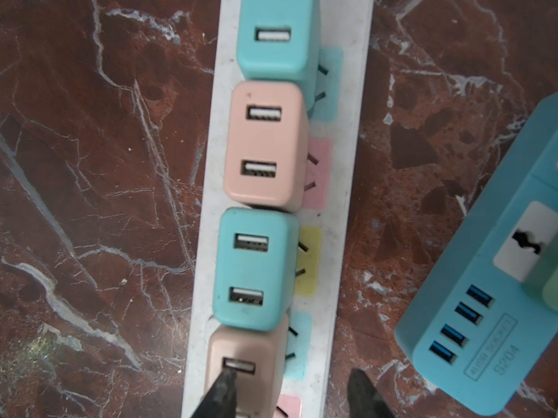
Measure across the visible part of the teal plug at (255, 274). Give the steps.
Real size ≈ 4.0 cm
Opposite edges: (250, 329), (261, 210)
Size in the image = √((261 - 250)² + (329 - 210)²) = 120 px
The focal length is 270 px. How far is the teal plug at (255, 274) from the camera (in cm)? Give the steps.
Distance = focal length × real size / size in the image = 270 × 4.0 / 120 = 9.0 cm
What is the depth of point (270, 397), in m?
0.10
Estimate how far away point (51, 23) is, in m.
0.19
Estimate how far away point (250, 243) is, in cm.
9.7
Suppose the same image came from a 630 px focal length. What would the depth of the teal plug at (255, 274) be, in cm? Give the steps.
Distance = focal length × real size / size in the image = 630 × 4.0 / 120 = 21.0 cm
